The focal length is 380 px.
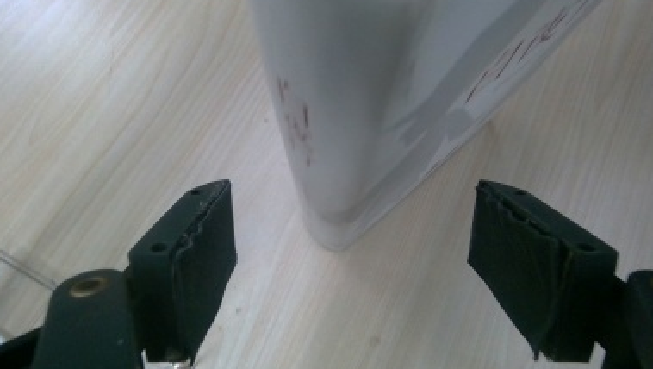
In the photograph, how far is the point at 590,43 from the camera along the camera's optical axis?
28.8cm

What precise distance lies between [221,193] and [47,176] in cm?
23.0

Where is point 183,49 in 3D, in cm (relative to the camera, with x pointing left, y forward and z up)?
(10.9, 27.9, 10.3)

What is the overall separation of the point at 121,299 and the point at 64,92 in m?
0.275

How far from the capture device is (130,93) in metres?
0.268

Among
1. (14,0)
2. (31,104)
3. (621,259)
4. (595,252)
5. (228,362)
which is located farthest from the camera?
(14,0)

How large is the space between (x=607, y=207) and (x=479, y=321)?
0.387 ft

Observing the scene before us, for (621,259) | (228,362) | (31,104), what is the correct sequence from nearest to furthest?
1. (228,362)
2. (621,259)
3. (31,104)

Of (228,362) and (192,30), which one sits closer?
(228,362)

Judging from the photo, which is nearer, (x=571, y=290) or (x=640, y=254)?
(x=571, y=290)

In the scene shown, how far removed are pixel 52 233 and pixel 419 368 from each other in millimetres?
247

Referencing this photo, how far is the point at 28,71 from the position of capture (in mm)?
273

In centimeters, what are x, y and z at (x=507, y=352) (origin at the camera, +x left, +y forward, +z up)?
(-10.8, 22.6, -10.0)

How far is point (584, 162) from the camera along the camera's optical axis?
0.856ft

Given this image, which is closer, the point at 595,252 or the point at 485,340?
the point at 595,252

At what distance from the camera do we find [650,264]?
0.795ft

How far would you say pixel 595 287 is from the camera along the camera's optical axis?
66 millimetres

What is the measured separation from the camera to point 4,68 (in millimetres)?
273

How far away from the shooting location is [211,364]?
21.9 centimetres

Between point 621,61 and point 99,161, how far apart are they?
15.28 inches

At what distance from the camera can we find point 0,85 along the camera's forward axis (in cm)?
26.9

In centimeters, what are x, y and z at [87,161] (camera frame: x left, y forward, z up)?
(16.6, 25.4, 1.6)

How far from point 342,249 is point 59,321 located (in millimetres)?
190
